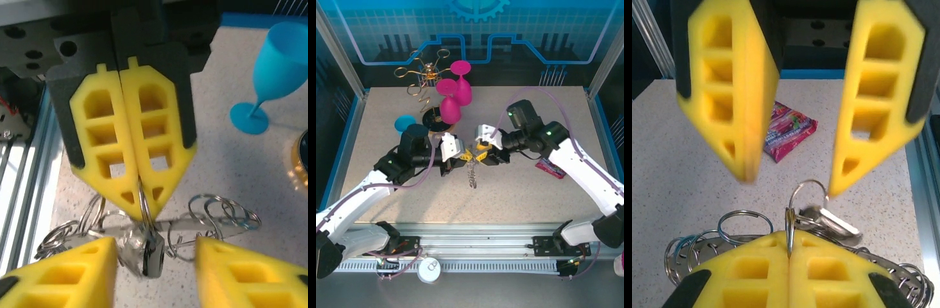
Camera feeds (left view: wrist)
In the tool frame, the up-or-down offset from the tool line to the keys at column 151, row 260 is 18 millimeters down.
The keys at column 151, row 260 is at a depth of 111 millimeters.
